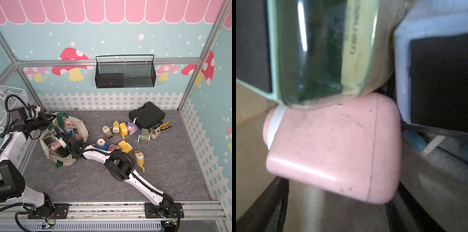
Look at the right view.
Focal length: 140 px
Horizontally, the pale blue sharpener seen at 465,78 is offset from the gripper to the right.
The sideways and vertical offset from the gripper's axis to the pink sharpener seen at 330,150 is 4mm to the left and 37mm up.
